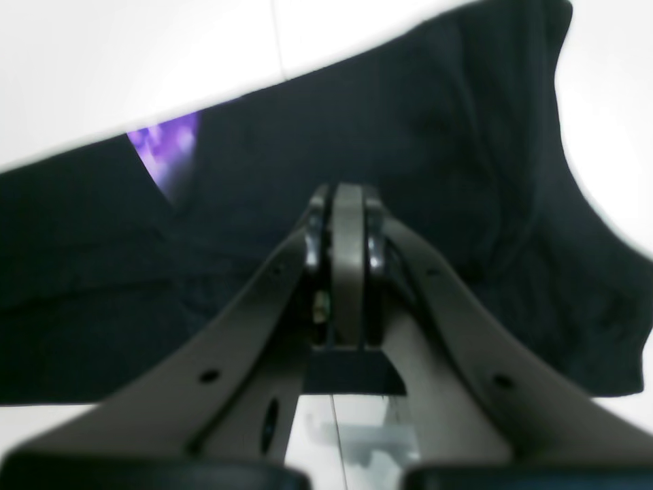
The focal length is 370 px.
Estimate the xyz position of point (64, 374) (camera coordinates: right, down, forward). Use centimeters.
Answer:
(-19.0, 9.5, 28.5)

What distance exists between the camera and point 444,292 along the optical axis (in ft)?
0.25

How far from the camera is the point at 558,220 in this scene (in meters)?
0.18

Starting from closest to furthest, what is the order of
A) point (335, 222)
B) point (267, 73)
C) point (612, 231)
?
point (335, 222) → point (612, 231) → point (267, 73)

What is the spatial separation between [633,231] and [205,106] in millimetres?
256

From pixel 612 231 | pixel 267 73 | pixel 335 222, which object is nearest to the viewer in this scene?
pixel 335 222

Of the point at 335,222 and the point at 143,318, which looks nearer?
the point at 335,222

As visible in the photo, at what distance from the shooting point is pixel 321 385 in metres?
0.22

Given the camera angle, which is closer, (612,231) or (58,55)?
(612,231)

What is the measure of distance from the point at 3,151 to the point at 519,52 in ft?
1.24

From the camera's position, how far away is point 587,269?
0.18 metres

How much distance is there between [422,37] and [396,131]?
55 mm

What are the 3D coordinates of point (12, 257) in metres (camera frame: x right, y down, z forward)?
(-0.241, 0.010, 0.304)

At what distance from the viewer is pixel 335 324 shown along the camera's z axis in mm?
97

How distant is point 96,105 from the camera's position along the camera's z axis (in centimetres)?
28.1

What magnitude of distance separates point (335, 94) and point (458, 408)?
0.20 m

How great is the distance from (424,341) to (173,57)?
0.883ft

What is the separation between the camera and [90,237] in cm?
27.9

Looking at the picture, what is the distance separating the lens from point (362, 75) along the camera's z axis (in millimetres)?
217

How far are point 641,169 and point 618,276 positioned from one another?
0.05m

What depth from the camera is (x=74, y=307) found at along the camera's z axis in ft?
0.93

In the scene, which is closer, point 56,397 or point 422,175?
point 422,175

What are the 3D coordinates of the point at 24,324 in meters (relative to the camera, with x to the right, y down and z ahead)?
(-0.230, 0.061, 0.300)
